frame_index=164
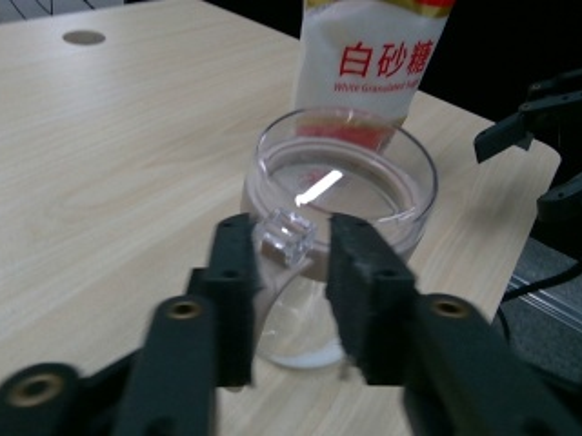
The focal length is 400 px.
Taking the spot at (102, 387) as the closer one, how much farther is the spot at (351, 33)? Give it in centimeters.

It's 17.9 cm farther away.

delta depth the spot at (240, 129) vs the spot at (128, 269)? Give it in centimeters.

Close to 13.9 cm.

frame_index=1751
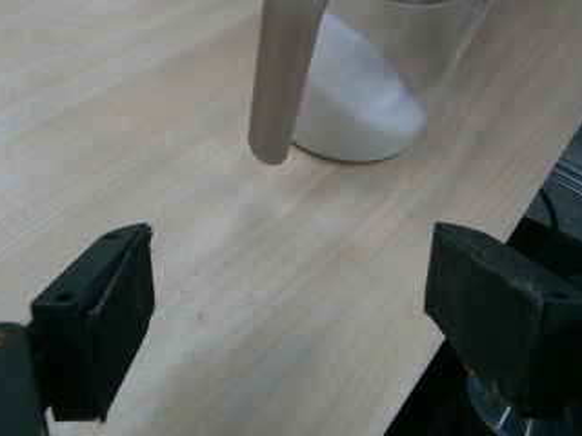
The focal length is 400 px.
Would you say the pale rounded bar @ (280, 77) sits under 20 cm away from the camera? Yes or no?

yes

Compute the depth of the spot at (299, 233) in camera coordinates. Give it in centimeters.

Approximately 15.8 cm.

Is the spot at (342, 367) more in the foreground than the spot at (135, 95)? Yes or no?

yes

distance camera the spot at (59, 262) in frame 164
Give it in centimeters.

About 21.9 cm.

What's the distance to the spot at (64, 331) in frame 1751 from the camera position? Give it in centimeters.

6.0 cm from the camera.

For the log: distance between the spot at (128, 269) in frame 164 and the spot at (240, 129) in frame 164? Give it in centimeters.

~18.5 cm

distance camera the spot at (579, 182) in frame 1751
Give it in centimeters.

Roughly 116.8 cm from the viewpoint.

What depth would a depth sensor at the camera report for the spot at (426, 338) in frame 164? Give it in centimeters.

I'd estimate 6.8 cm.

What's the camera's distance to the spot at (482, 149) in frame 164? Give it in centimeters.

Around 32.7 cm.

